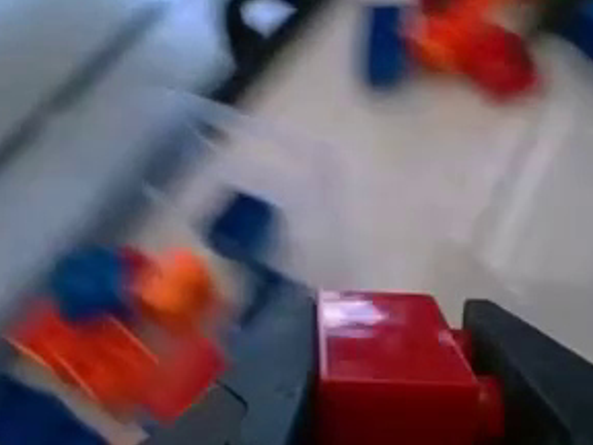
The estimated depth of the red brick near 390,427 from the camera is 3.0 inches.
The estimated depth of the surface at 9,355 from the camera is 13.2 inches.
The estimated depth of the surface at 71,3 from the camera is 89.5 inches.
